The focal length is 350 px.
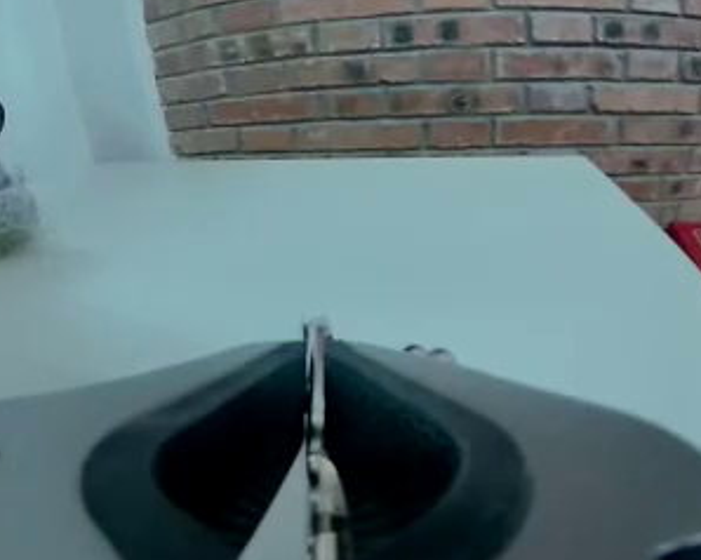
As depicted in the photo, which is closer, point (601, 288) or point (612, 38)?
point (601, 288)

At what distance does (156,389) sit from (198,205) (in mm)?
312

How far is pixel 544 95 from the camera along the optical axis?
513 mm

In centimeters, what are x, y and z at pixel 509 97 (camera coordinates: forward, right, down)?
(52.4, 27.9, -29.0)

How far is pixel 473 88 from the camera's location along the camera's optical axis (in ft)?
1.714

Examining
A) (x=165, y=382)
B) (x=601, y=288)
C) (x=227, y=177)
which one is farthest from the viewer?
(x=227, y=177)

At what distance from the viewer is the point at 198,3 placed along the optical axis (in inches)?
18.60

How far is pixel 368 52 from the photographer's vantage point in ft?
1.661

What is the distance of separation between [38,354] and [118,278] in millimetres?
86

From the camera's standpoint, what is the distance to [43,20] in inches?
12.88

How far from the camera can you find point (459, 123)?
0.563 metres

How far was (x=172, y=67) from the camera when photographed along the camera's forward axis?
555 millimetres

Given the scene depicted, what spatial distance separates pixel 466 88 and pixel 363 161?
27.5 cm

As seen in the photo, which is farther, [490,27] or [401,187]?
[490,27]

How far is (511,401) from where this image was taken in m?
0.081

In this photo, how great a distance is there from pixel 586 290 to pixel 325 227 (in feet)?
0.662

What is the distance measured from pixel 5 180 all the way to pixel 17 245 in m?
0.071

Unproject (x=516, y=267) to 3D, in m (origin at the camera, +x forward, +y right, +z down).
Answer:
(0.244, 0.115, -0.005)

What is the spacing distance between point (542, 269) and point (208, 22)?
65.3 centimetres

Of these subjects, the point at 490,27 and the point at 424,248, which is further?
the point at 490,27

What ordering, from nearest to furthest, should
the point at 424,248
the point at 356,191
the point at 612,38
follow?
the point at 424,248 < the point at 356,191 < the point at 612,38

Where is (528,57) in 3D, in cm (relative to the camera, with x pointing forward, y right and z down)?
(47.8, 30.6, -34.1)

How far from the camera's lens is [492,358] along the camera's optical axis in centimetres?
19.2
